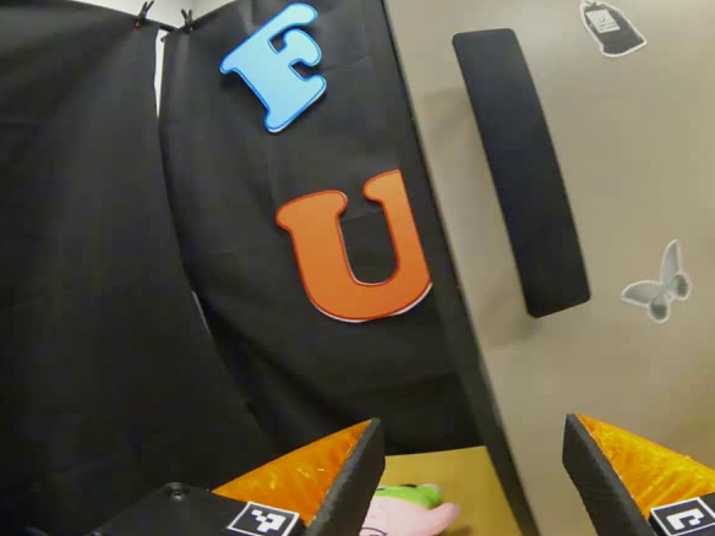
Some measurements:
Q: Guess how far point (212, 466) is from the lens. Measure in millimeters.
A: About 674 mm.
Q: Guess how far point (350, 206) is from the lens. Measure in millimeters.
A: About 733 mm.
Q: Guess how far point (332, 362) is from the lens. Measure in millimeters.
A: About 759 mm.
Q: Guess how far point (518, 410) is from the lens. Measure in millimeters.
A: About 228 mm.
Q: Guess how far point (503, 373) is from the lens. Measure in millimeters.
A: About 227 mm.
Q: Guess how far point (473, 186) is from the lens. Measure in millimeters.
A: About 221 mm.
